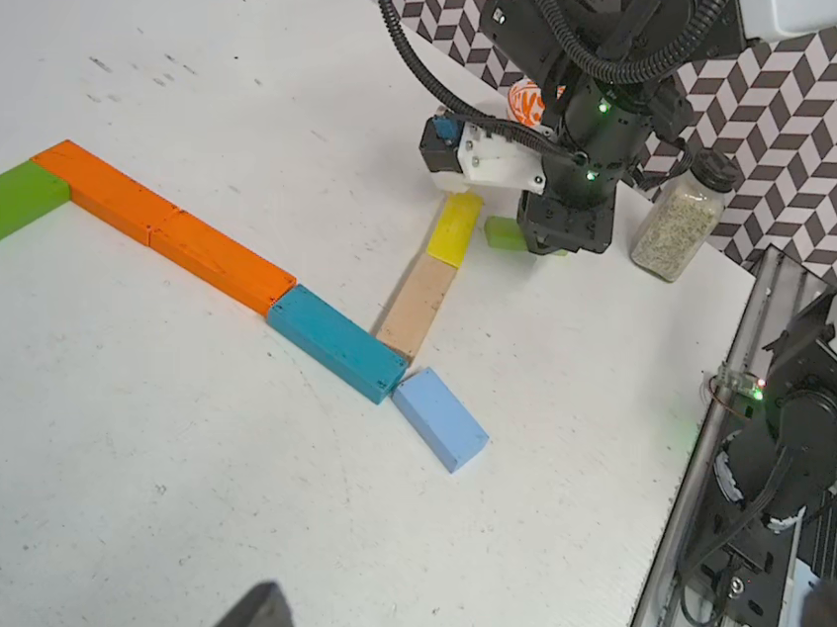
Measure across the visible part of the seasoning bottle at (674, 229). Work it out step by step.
Actual span ≈ 11.6 cm
Edges: (649, 271), (720, 153)
Span in pixels = sqrt((720 - 649)^2 + (271 - 153)^2) = 138 px
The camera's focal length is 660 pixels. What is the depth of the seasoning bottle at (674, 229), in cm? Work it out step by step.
Depth = focal length * actual span / span in pixels = 660 * 11.6 / 138 = 55.5 cm
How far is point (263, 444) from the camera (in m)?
0.372
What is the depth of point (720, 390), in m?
0.538
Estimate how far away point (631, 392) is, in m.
0.507
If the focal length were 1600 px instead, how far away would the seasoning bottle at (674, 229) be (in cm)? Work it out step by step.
Depth = focal length * actual span / span in pixels = 1600 * 11.6 / 138 = 134.5 cm
